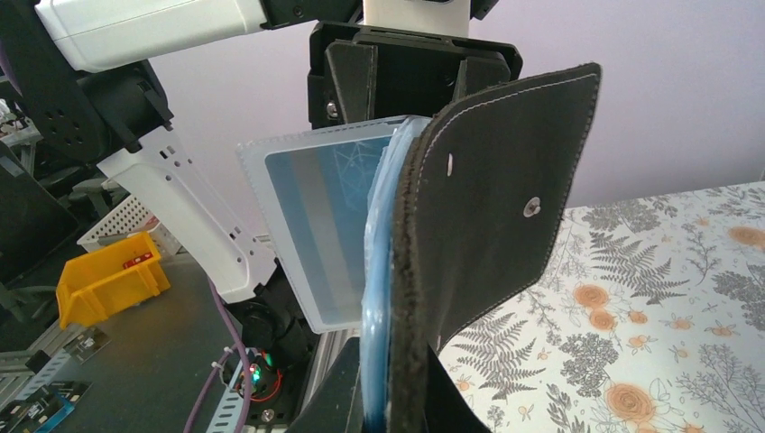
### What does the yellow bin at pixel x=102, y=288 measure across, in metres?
roughly 0.184 metres

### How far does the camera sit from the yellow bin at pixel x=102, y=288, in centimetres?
Somewhere near 67.2 centimetres.

